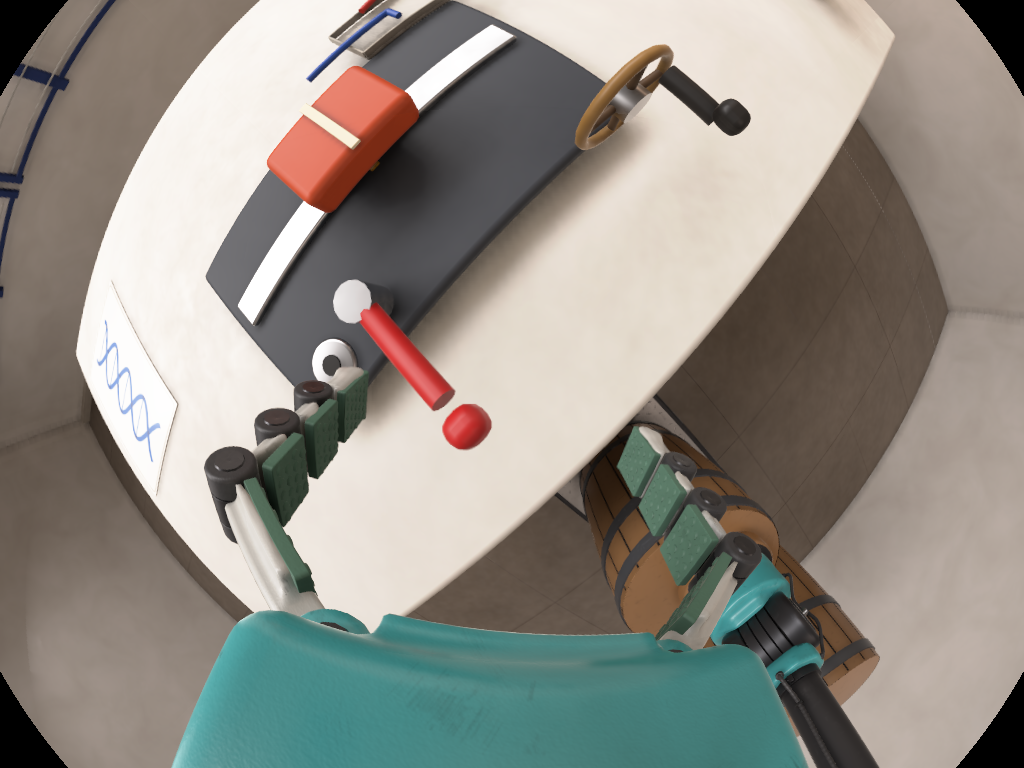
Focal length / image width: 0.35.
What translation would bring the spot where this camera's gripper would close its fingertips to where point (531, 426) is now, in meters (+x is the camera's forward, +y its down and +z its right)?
(0.229, 0.029, 0.026)

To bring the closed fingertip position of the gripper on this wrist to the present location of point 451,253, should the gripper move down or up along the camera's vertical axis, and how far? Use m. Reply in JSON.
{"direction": "up", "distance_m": 0.138}

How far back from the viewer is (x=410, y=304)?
0.320m

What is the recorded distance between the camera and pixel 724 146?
1.015 feet

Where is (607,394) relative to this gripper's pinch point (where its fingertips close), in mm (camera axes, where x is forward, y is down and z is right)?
(220, -5, 107)

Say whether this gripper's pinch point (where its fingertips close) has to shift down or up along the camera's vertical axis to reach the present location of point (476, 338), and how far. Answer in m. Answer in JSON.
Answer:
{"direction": "up", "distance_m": 0.063}

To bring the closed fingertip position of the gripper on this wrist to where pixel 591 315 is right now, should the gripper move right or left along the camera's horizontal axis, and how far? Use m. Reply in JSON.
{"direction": "right", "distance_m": 0.087}

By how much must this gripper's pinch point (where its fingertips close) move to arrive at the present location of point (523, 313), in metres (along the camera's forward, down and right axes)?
(0.208, -0.088, 0.017)

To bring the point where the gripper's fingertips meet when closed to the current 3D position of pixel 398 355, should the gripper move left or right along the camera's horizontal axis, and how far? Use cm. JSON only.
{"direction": "left", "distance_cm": 7.8}

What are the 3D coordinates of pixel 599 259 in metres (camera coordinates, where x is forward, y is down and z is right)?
(0.344, -0.129, 0.091)

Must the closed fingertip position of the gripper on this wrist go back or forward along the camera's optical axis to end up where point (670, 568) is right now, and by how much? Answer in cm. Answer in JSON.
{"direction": "back", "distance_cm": 5.0}

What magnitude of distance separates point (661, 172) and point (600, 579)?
1554mm

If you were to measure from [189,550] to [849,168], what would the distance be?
458.8 centimetres

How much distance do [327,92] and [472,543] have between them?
1.691ft

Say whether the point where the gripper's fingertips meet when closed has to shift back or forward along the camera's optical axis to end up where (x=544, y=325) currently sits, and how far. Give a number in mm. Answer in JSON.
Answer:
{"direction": "forward", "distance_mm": 209}

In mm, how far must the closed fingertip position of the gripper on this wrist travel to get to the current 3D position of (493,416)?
229

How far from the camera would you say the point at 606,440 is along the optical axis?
1.248 ft

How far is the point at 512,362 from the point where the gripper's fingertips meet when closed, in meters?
0.220

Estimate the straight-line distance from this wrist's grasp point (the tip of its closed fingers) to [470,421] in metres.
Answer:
0.081

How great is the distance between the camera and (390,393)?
0.375m
